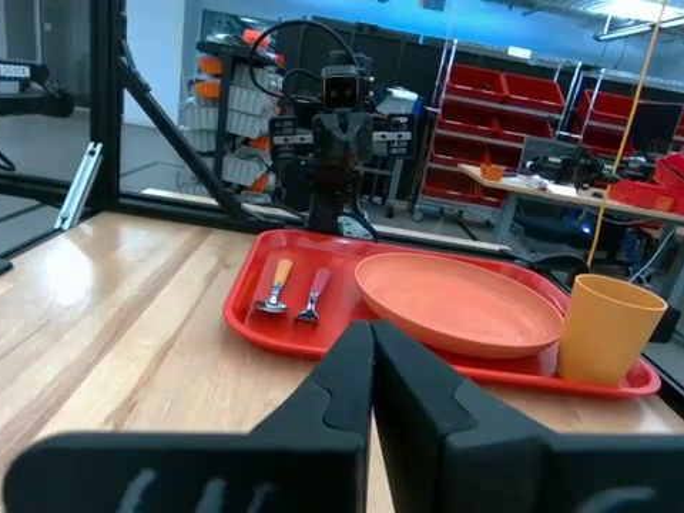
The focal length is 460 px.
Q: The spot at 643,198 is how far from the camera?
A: 250.3 centimetres
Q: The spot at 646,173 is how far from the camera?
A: 272.1 centimetres
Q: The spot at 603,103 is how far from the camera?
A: 429.8 centimetres
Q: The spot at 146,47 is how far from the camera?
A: 458.0 centimetres
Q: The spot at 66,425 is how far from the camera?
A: 29.9 centimetres
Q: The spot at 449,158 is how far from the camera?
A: 429.4 centimetres
